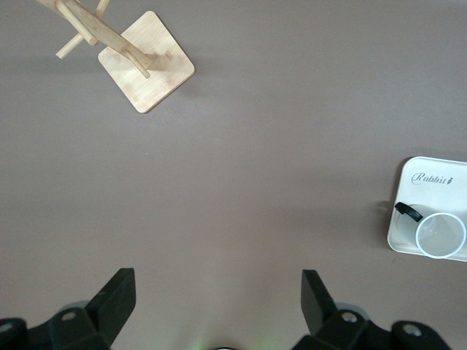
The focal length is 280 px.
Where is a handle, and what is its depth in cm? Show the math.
Location: (401, 207)
Opposite edges: (396, 205), (421, 218)
Size in pixels = √((421 - 396)² + (218 - 205)²) = 28 px
True size ≈ 5.9 cm
Distance from the camera = focal length · true size / size in pixels = 280 · 5.9 / 28 = 59.0 cm
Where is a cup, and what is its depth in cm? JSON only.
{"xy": [436, 232], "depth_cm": 62.8}
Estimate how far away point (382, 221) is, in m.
0.647
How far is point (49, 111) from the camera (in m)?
0.655
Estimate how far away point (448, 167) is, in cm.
62.0
